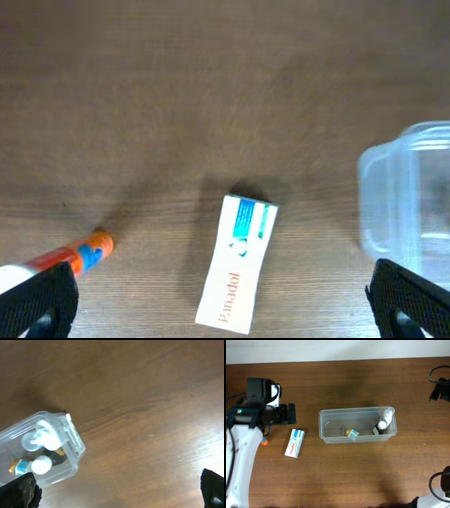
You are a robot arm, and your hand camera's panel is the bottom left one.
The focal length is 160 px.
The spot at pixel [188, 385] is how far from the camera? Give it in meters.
0.330 m
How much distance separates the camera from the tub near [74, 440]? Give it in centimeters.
34.4 cm
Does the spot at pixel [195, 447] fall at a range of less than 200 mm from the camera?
Nope
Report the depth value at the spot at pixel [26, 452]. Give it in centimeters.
41.7 cm
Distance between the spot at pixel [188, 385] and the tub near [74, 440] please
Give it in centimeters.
26.8 cm
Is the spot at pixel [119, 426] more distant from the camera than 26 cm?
Yep
